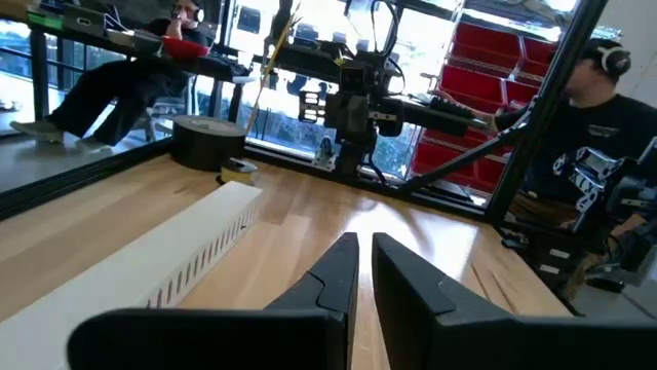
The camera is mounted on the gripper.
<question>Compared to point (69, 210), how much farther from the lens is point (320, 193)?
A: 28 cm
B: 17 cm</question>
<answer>A</answer>
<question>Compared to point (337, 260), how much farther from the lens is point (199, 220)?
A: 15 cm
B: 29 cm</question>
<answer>B</answer>
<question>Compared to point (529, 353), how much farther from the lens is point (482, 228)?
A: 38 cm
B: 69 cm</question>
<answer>B</answer>
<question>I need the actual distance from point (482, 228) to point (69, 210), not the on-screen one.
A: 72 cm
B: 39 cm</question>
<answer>A</answer>
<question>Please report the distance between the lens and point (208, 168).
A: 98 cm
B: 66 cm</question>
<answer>B</answer>
